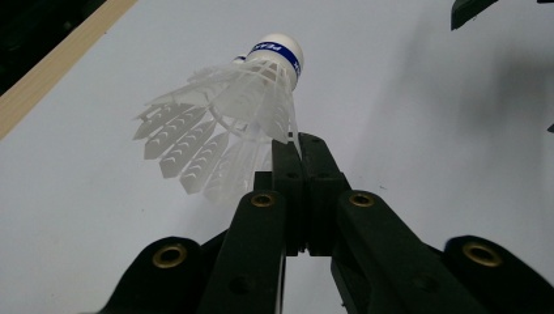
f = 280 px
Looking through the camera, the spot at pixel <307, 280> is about 19.9cm away.
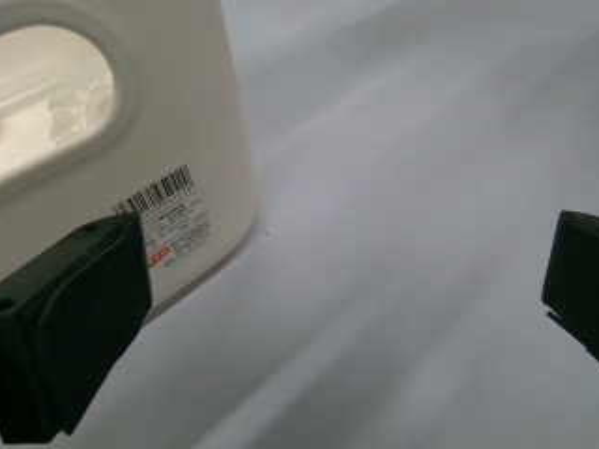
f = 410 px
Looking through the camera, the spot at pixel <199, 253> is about 15.1cm away.
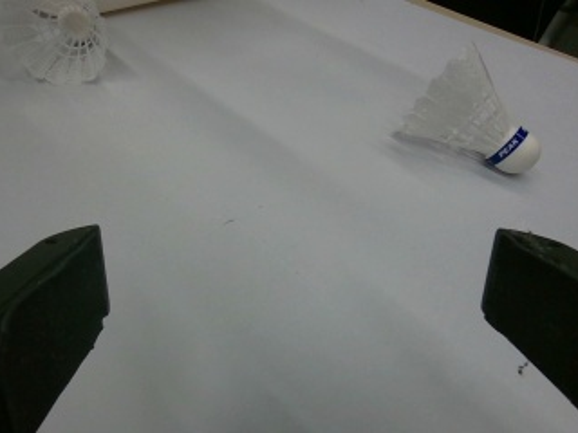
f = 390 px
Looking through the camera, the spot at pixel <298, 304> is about 16.7cm away.
